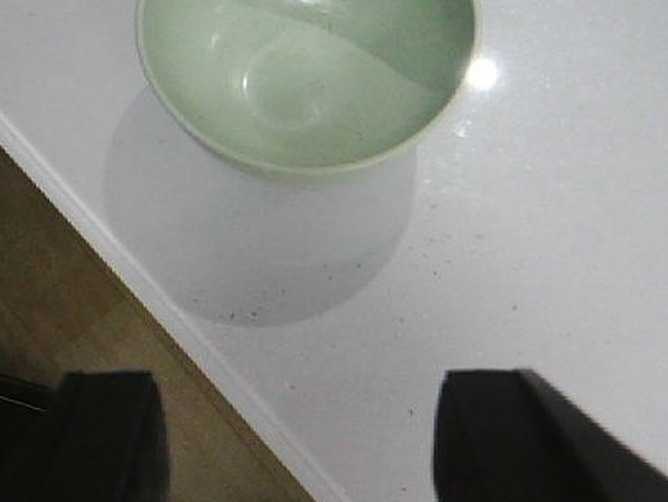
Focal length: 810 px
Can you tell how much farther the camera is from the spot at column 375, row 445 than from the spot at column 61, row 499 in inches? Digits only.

9.5

